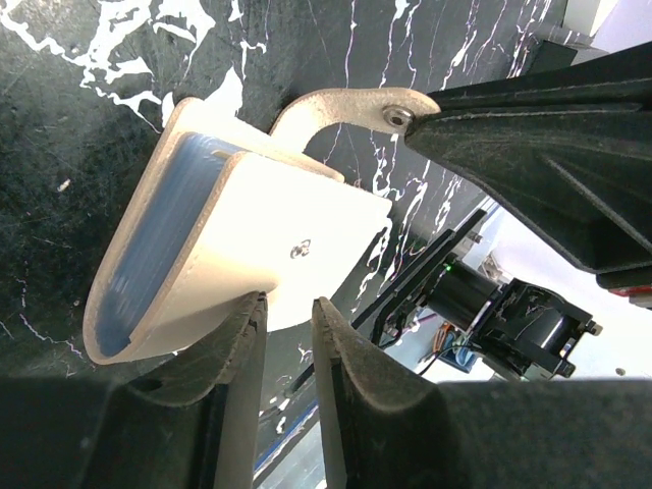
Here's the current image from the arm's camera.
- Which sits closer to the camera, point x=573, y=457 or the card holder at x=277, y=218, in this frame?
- point x=573, y=457
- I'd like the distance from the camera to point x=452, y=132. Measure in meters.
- 0.128 meters
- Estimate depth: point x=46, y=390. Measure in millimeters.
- 32 millimeters
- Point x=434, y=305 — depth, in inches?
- 18.8 inches
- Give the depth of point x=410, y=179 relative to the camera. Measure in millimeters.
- 282 millimeters
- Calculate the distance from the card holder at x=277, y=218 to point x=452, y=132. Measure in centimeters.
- 5.6 centimeters
